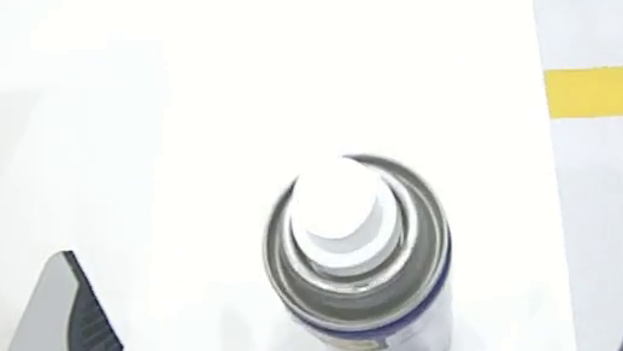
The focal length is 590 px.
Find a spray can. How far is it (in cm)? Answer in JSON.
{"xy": [358, 239], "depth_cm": 11.8}
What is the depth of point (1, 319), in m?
0.24
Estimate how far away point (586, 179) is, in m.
0.90
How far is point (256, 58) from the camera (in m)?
0.27
